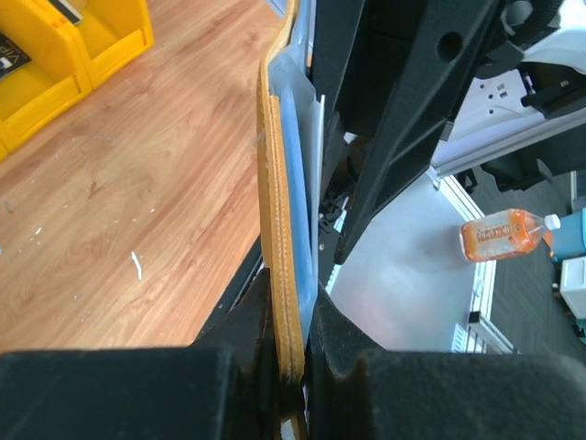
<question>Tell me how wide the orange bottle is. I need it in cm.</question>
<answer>10.1</answer>
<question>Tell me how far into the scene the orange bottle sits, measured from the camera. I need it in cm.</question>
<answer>86.8</answer>
